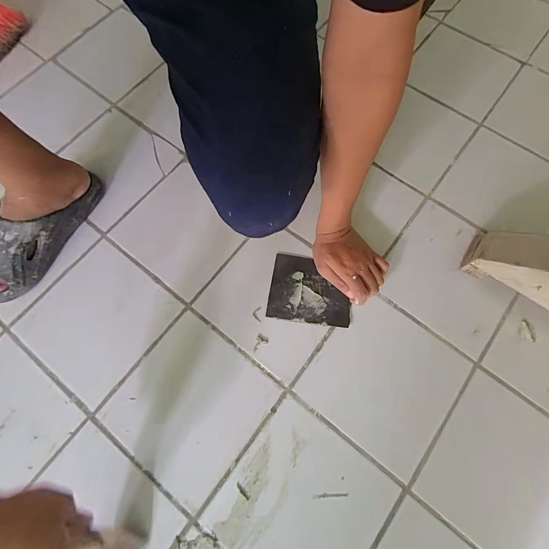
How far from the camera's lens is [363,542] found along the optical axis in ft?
1.381

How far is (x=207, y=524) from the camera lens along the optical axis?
43.2 centimetres

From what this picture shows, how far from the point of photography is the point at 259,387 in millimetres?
482

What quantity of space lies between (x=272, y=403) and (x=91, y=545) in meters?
0.276

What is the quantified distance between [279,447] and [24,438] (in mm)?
384

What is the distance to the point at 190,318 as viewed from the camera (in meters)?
0.515

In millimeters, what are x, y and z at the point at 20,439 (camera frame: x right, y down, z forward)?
(-379, 246, 473)

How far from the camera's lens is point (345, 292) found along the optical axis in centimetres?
49.4

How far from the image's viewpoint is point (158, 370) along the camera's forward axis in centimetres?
49.9

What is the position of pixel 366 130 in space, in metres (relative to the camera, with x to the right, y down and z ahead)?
(0.102, -0.158, 0.316)

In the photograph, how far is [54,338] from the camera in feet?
1.693

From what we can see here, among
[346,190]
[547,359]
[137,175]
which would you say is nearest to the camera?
[346,190]

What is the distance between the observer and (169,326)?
1.685ft

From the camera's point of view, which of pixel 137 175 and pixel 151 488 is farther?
pixel 137 175

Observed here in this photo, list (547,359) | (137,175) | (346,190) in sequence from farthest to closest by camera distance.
(137,175) → (547,359) → (346,190)

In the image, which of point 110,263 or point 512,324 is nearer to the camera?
point 512,324

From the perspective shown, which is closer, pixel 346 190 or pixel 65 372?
pixel 346 190

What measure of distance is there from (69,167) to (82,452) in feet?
1.496

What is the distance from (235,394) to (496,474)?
40.3 centimetres

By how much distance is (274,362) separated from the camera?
0.488 metres

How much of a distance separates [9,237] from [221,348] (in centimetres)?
37.5

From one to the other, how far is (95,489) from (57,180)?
47.7 centimetres

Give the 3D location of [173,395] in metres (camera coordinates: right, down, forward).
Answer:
(-0.160, 0.192, 0.491)
